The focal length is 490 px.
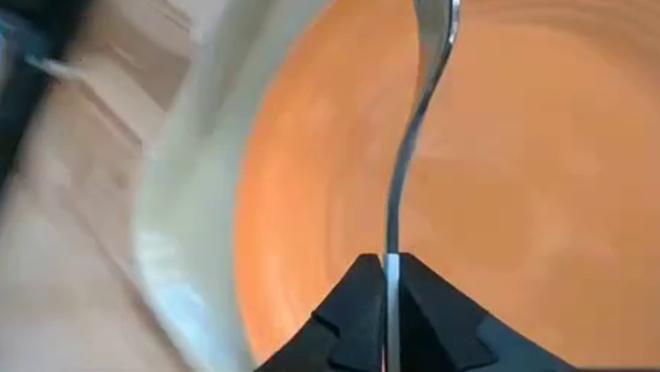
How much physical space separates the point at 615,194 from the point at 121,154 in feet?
1.133

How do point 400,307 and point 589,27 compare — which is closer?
point 400,307

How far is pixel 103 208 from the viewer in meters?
0.393

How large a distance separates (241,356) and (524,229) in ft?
0.575

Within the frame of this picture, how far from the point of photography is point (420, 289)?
8.4cm

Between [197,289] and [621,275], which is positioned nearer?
[621,275]

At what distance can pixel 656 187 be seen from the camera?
170 mm

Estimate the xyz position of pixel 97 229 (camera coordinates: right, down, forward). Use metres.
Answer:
(-0.188, 0.035, 0.395)

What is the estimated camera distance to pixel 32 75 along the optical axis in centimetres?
46.5

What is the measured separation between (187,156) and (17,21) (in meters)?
0.251

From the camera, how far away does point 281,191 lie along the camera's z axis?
25.3 cm

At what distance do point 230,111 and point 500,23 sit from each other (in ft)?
0.577

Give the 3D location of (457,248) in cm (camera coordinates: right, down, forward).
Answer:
(5.6, 2.8, 21.2)

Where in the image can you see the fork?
[423,11]

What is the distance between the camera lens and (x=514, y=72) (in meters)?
0.205

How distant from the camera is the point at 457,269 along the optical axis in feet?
0.691

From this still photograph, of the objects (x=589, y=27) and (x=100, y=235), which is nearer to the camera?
(x=589, y=27)

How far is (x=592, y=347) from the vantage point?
0.176 meters
